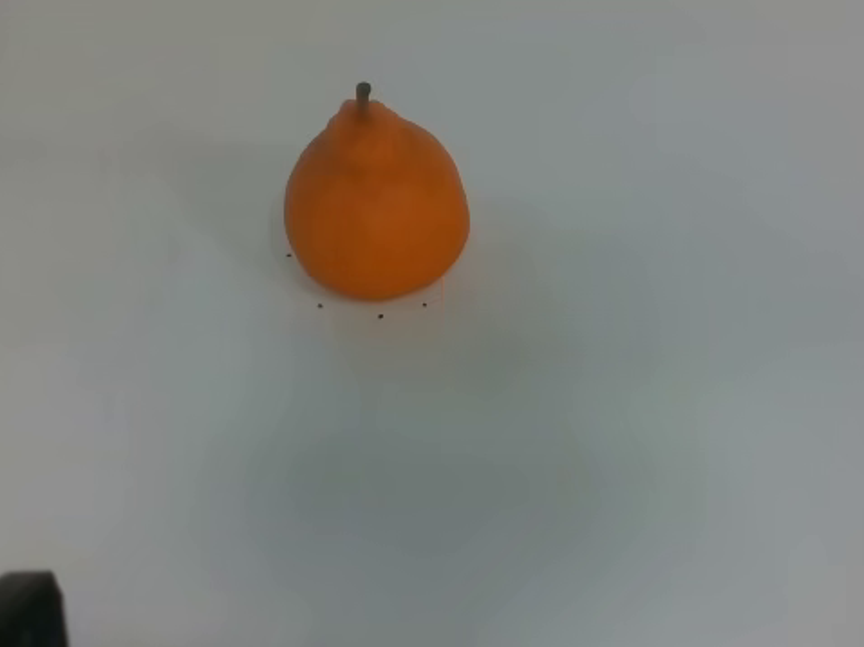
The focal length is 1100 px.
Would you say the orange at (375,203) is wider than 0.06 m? yes
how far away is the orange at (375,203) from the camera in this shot 44.8 cm or so.
